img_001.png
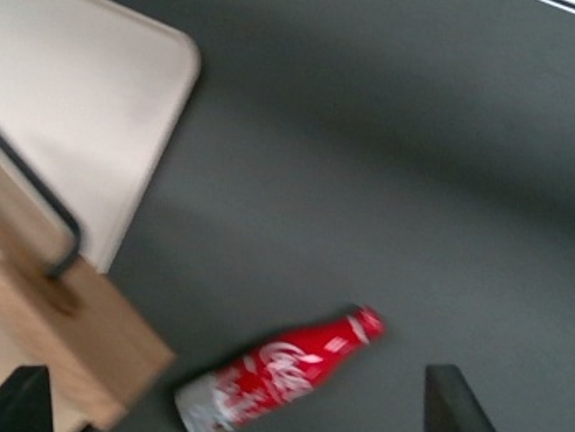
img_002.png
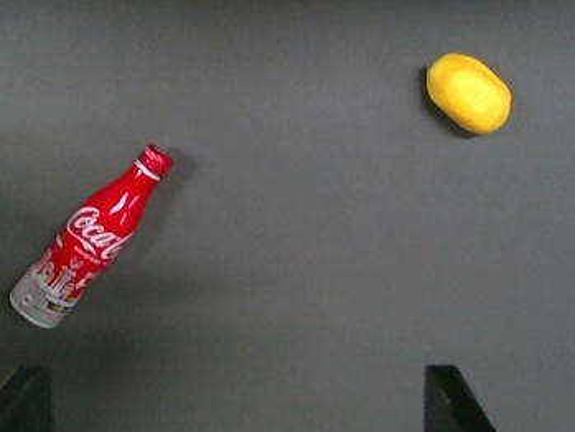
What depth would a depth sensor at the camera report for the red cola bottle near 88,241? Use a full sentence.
From the viewpoint of this photo, the red cola bottle near 88,241 is 55.7 centimeters away.
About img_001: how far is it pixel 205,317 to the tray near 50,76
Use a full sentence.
The straight-line distance between pixel 205,317 and the tray near 50,76 is 27.6 centimeters.
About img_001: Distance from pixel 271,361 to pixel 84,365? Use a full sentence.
A string stretched from pixel 84,365 to pixel 271,361 would measure 28.5 centimeters.
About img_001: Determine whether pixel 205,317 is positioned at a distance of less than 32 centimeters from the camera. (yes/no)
no
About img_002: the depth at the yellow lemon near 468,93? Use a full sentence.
Along the camera's viewing axis, the yellow lemon near 468,93 is 54.7 centimeters out.
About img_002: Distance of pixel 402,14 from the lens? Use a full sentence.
The distance between the lens and pixel 402,14 is 57.7 centimeters.
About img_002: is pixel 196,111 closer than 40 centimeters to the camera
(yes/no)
no
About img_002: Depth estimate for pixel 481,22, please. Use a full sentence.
Measured from the camera, pixel 481,22 is 57.9 centimeters away.
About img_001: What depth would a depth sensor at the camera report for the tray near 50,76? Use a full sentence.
The tray near 50,76 lies at roughly 60.2 centimeters from the camera.
